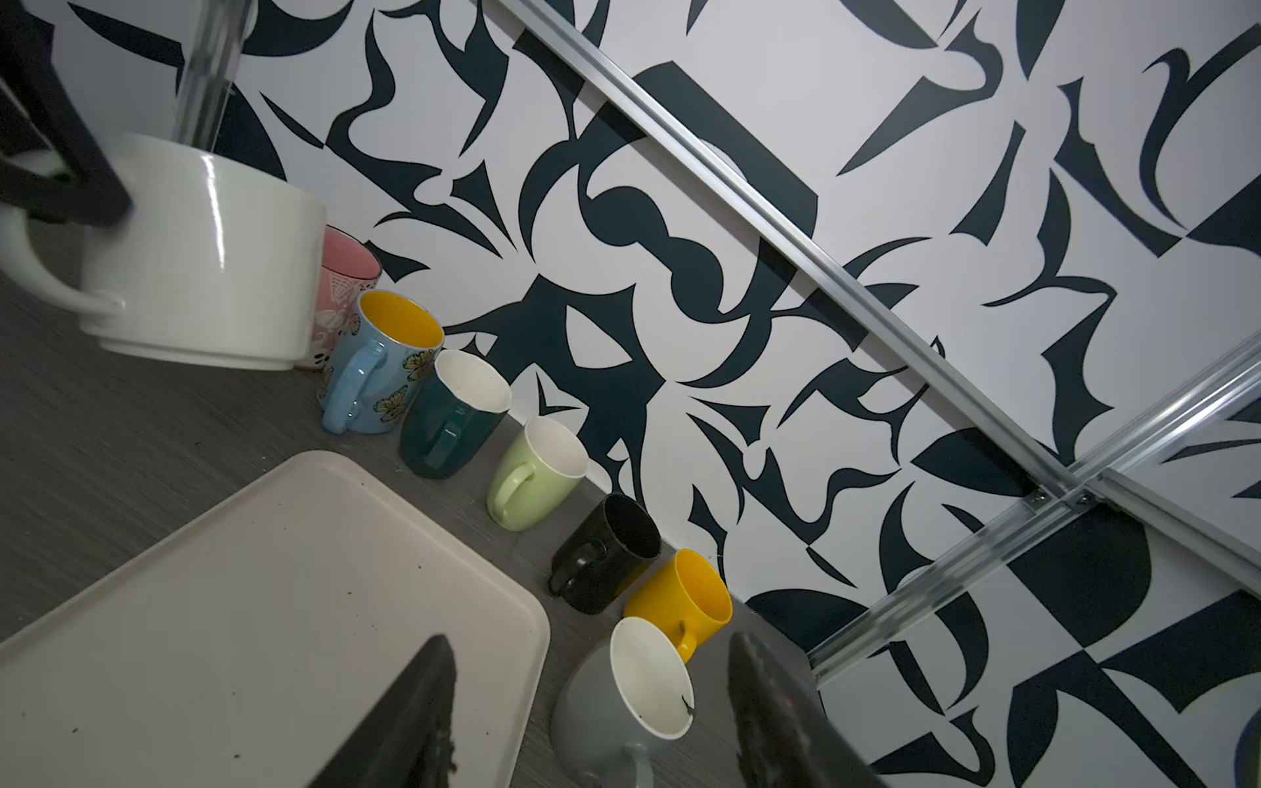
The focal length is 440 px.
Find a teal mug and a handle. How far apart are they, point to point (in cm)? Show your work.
Teal mug: pixel (462, 403), depth ≈ 40.6 cm
Handle: pixel (343, 395), depth ≈ 37.2 cm
Gap across the image ≈ 8.8 cm
Depth gap = 40.6 - 37.2 = 3.4 cm
Distance = √(gap across the image² + depth gap²) = √(8.8² + 3.4²) = 9.4 cm
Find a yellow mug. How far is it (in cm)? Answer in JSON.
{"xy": [680, 600], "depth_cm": 44.3}
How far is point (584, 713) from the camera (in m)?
0.327
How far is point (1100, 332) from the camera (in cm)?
52.8
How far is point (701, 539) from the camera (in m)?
0.713
